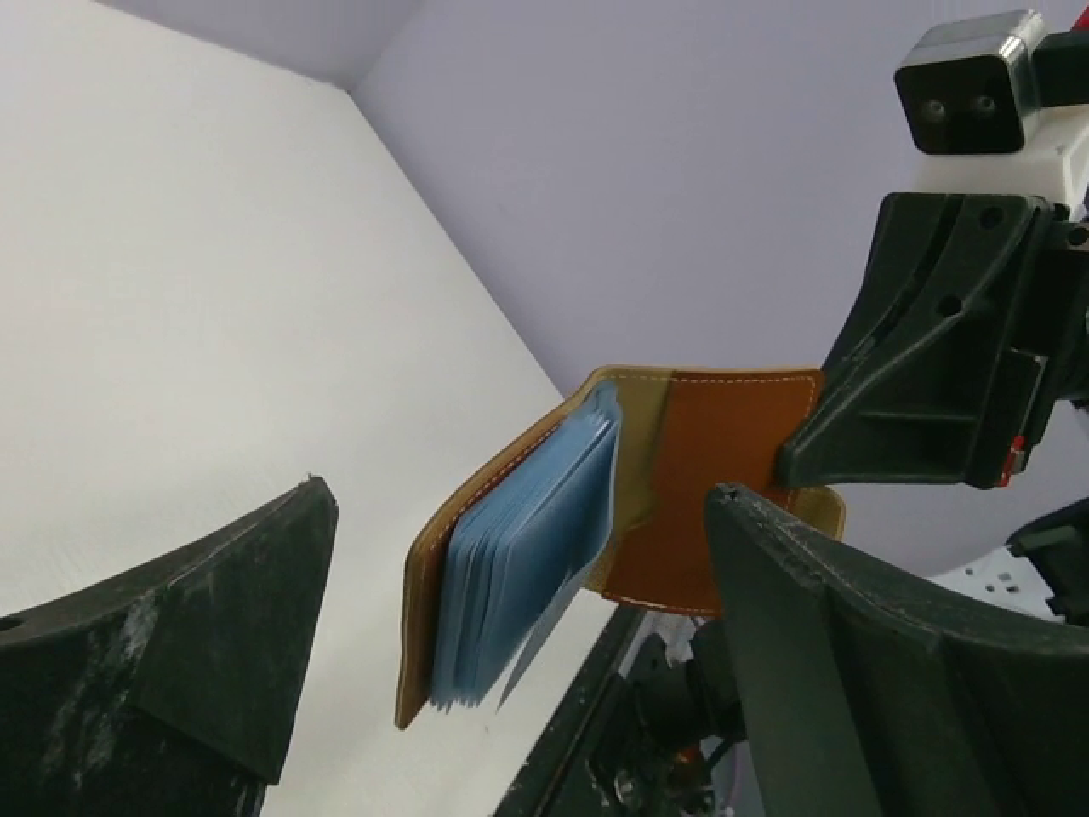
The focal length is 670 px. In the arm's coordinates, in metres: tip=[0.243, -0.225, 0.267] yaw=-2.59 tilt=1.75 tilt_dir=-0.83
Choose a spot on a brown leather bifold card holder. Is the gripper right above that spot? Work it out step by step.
Brown leather bifold card holder: pixel (701, 429)
Spot straight below the gripper: (520, 500)
Error right in the picture ≈ 0.052 m
Error up in the picture ≈ 0.054 m
Picture right, in the arm's axes = (cos(yaw), sin(yaw)) = (cos(-2.59), sin(-2.59)) = (-0.852, -0.524)
Picture up, in the arm's axes = (-sin(yaw), cos(yaw)) = (0.524, -0.852)
Move = error right * picture right + error up * picture up = 0.052 * (-0.852, -0.524) + 0.054 * (0.524, -0.852) = (-0.016, -0.073) m
Goal = tip + move = (0.243, -0.225) + (-0.016, -0.073) = (0.227, -0.298) m
Length of the move = sqrt((-0.016)^2 + (-0.073)^2) = 0.075 m
Lined up (within 0.02 m)? 0.075 >= 0.02, so no
